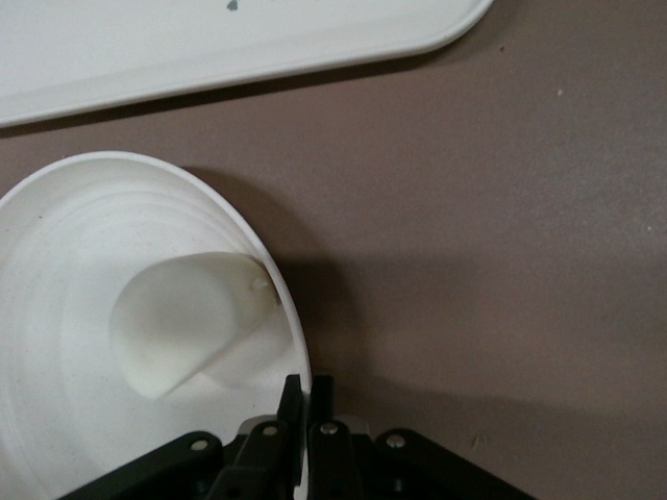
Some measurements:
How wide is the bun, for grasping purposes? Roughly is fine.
approximately 0.06m

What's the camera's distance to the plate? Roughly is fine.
approximately 0.20m

